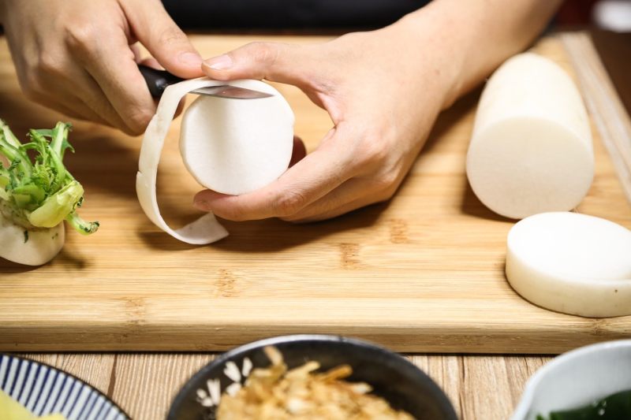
Next, the distance between the radish peel strip at [150, 168] and the kitchen knife at [220, 91].
Answer: Approx. 6.2 centimetres
Next, the distance between the point at [114, 325] and the point at [249, 239].
Answer: Approx. 11.1 centimetres
Next, the distance between the point at [199, 161] and the point at [49, 324].
Answer: Approx. 12.7 centimetres
What distance separates the radish peel strip at [150, 168] from the camera?
Answer: Approx. 64.7 centimetres
How far is the kitchen knife from me, looking through this camera?
Answer: Approx. 63.4 centimetres
